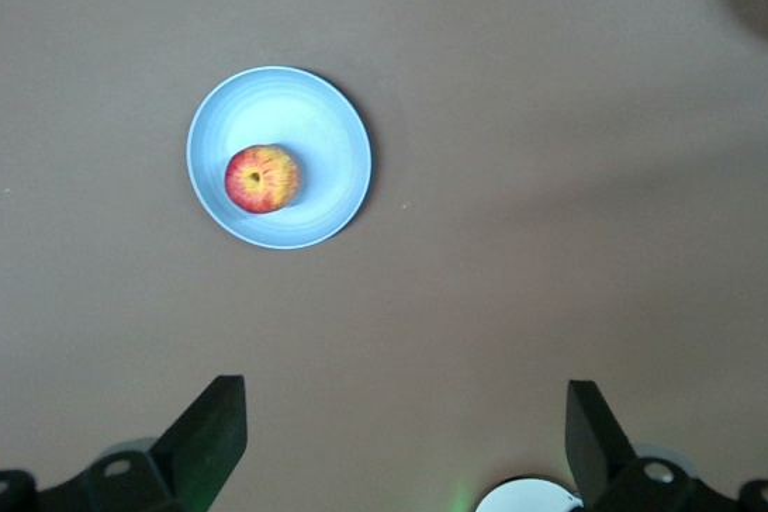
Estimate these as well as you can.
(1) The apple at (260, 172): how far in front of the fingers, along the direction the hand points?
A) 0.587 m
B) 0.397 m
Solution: B
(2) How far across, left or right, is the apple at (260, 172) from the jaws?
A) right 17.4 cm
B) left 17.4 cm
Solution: B
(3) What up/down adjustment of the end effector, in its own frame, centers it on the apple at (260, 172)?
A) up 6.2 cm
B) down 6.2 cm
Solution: A
